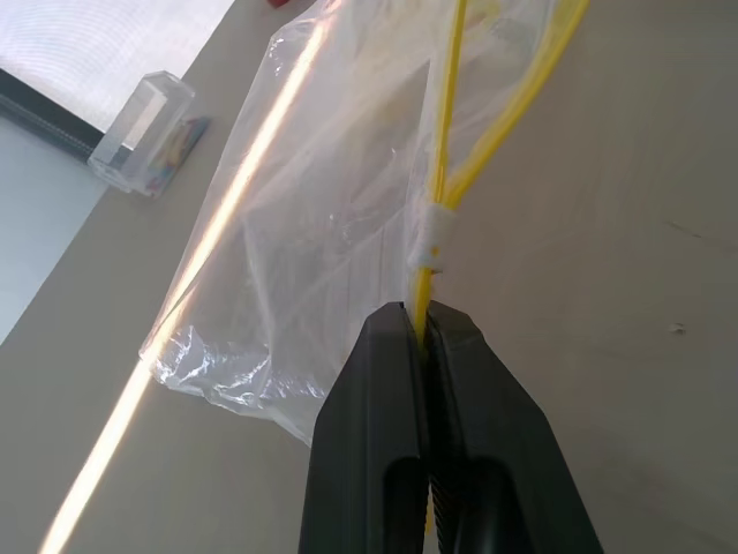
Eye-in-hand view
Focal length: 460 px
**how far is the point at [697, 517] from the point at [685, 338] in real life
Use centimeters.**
About 3.3 centimeters.

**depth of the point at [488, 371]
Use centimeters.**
About 7.1 centimeters.

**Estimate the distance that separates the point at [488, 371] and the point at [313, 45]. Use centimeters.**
About 27.2 centimeters.

